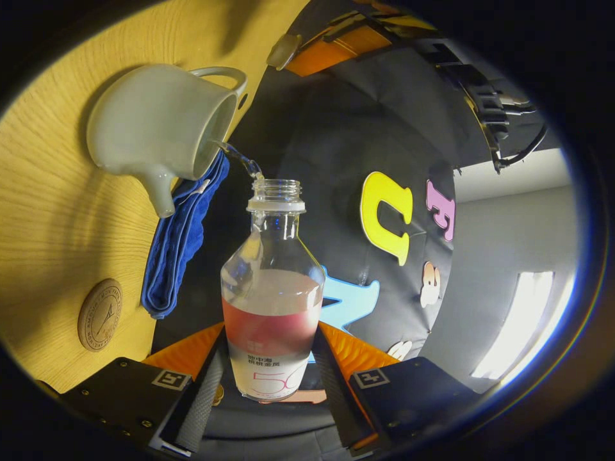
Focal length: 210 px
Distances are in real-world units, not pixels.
**What is the direct line distance between the point at (x=416, y=267) and the point at (x=364, y=323)?**
0.405 meters

**Compute the depth of the point at (x=99, y=280) in camera coordinates.**
0.100 meters

**Work out how much farther the point at (x=394, y=331) lies from the camera than the point at (x=227, y=351) does.**
0.636 meters

**Compare the depth of the point at (x=416, y=267) and the point at (x=268, y=345); which is closer to the camera?**
the point at (x=268, y=345)

**In the actual world, the point at (x=99, y=280) is how far from the point at (x=278, y=380)?**
0.169 meters

**Which one's nearer, the point at (x=364, y=323) or the point at (x=278, y=380)?**
the point at (x=278, y=380)

**Measure the straight-line distance from the point at (x=268, y=345) to the point at (x=394, y=331).**
0.882 meters

